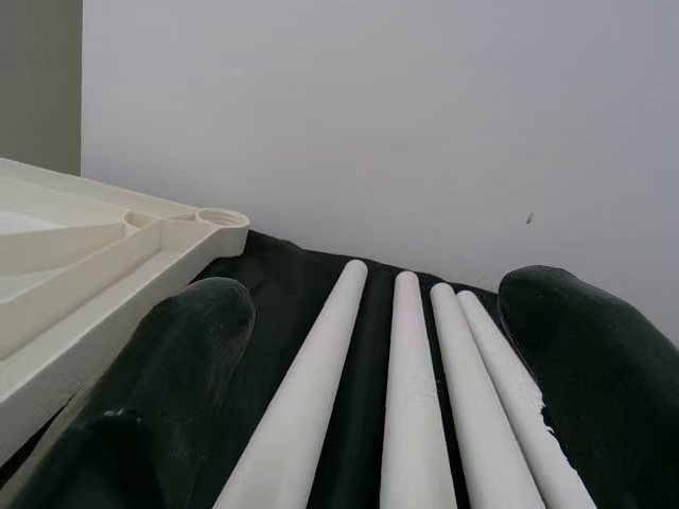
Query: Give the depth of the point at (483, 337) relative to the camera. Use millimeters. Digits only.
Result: 366
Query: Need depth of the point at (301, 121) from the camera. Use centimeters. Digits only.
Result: 52
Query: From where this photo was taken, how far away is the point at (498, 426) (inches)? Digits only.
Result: 10
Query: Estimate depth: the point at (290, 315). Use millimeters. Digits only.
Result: 373
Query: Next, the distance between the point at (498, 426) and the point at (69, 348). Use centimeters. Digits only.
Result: 25
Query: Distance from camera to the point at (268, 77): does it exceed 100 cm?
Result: No
